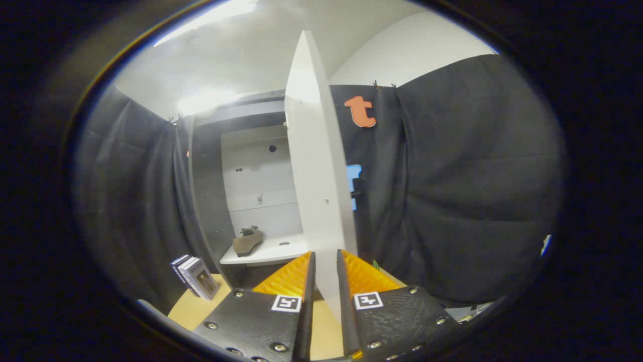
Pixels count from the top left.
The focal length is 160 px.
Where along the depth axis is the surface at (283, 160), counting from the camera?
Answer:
77.5cm
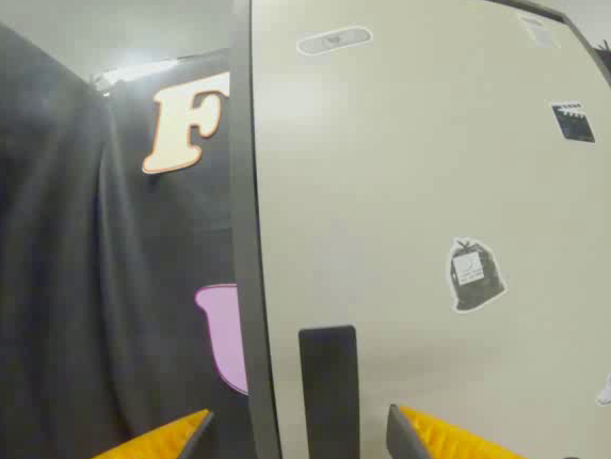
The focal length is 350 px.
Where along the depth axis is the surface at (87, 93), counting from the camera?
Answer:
83.5cm
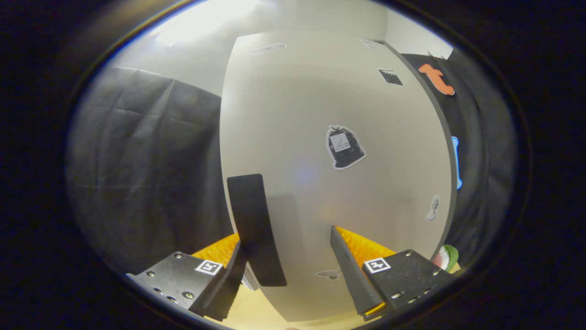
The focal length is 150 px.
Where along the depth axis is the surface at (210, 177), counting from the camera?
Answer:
79.4cm
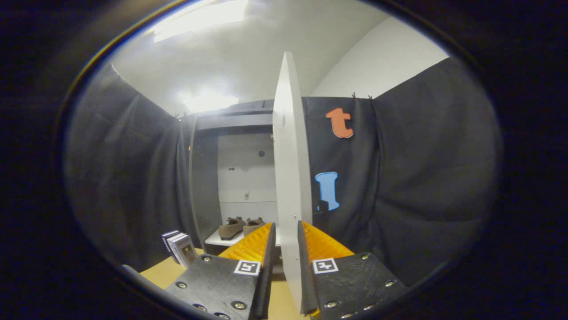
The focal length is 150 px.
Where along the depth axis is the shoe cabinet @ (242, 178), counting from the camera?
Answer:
79.6cm
